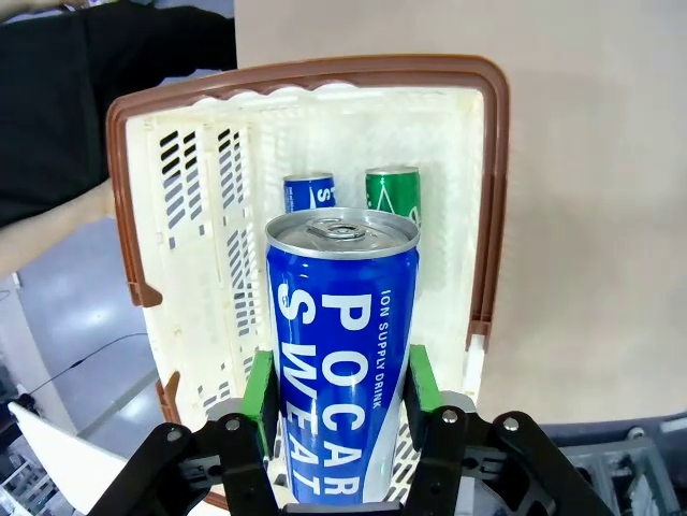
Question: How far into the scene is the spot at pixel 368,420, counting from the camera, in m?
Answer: approx. 0.124 meters

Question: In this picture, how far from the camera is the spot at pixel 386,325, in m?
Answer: approx. 0.115 meters

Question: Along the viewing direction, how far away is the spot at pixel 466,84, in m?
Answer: approx. 0.162 meters

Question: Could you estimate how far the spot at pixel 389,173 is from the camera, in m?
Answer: approx. 0.338 meters

